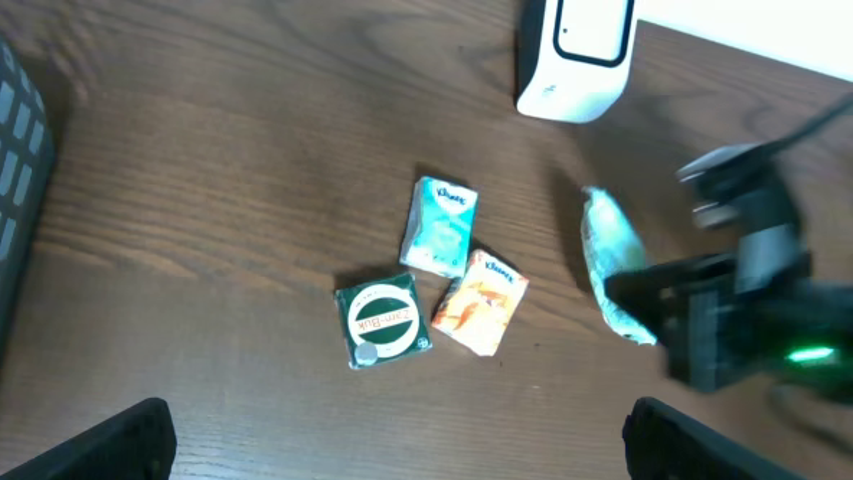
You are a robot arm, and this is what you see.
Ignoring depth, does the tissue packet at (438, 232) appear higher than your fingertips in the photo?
Yes.
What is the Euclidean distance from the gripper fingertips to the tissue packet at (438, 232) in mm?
Estimated at 288 millimeters.
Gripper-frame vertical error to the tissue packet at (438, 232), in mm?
Move the gripper 73 millimeters down.
